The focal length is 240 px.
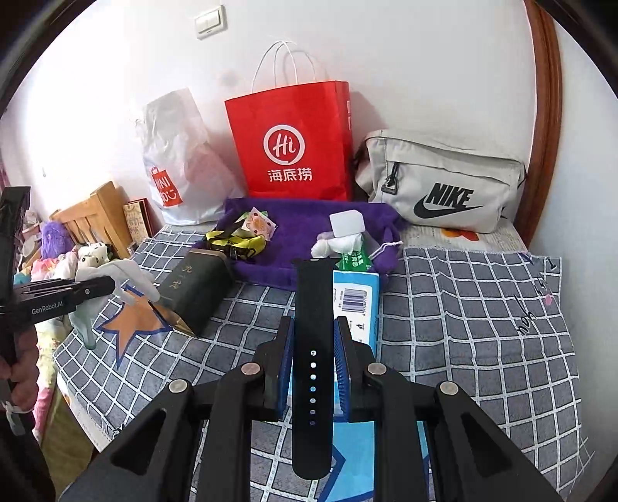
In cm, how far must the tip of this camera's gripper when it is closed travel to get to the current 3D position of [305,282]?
2.7

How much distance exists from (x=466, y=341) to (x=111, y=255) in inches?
55.51

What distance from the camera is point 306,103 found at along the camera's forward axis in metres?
0.35

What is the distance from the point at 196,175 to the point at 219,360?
36.7cm

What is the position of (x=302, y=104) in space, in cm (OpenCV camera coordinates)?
(-1.9, -28.0, 35.5)

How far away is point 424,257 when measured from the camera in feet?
1.19

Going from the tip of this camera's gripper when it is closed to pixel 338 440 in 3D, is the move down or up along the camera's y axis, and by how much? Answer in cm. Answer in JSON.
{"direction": "down", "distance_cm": 13.8}

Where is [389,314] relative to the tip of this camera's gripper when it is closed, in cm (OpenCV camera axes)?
(9.7, 3.1, 16.4)

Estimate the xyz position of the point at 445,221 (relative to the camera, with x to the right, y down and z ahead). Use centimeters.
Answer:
(25.3, -7.9, 40.5)

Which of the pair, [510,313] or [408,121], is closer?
[510,313]

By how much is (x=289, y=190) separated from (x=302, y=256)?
169 mm

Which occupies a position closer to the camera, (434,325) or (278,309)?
(434,325)

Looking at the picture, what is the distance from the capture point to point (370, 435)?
18.6 cm

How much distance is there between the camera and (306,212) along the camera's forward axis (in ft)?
1.58

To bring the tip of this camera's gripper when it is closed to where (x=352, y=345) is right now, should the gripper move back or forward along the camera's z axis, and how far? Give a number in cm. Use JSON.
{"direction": "back", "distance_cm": 3.5}

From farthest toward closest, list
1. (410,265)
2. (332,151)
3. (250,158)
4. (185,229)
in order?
1. (185,229)
2. (250,158)
3. (332,151)
4. (410,265)

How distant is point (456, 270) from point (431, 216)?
0.12m

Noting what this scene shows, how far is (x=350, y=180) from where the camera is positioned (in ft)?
1.53

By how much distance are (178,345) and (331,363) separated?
0.908ft

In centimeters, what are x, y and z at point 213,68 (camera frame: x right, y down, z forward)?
(-24.8, -48.3, 40.8)

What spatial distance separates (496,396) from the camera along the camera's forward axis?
17.9 centimetres

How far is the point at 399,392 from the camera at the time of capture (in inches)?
2.56

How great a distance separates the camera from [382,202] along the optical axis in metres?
0.43

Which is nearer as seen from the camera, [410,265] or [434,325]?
[434,325]

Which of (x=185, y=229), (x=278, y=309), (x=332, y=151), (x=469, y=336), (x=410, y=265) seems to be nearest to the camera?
(x=469, y=336)

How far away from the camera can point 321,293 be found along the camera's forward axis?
0.13 m
